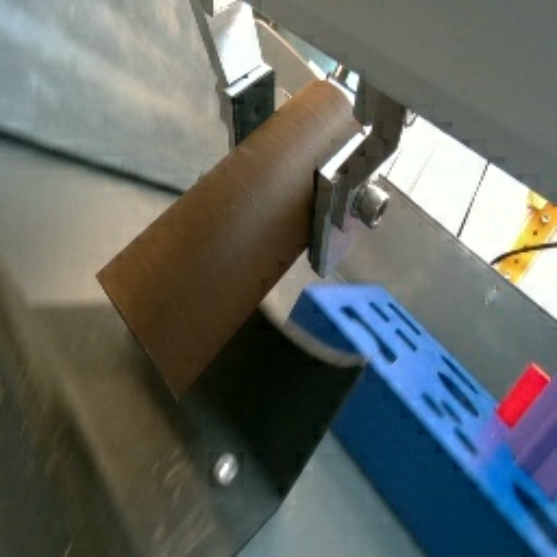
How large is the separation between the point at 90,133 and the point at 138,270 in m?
0.26

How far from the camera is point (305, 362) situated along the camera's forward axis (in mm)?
157

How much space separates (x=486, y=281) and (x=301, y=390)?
1.514 feet

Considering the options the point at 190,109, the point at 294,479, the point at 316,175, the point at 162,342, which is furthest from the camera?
the point at 190,109

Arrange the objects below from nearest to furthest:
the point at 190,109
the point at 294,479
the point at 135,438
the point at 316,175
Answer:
the point at 316,175 → the point at 135,438 → the point at 294,479 → the point at 190,109

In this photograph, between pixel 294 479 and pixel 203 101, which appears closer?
pixel 294 479

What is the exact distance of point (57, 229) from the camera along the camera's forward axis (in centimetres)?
21.8

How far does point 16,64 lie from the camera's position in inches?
10.19

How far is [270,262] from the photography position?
0.369 ft

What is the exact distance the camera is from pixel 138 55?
1.182ft

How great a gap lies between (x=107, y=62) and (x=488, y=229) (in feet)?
1.90

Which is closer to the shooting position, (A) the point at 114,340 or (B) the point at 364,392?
(A) the point at 114,340

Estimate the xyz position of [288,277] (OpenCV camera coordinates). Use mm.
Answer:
(20, -1, 423)

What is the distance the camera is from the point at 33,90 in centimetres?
26.7

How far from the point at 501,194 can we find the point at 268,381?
0.57 m

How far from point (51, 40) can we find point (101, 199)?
11.1cm

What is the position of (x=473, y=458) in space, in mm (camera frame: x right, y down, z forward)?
(130, 87, 218)

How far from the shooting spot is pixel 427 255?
0.54 m

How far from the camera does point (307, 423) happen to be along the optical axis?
157mm

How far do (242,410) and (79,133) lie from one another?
24.3 cm

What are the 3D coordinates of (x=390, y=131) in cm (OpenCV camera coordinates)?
(3.5, -3.3, 10.1)

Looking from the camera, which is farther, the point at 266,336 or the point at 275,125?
the point at 266,336

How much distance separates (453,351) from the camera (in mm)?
504
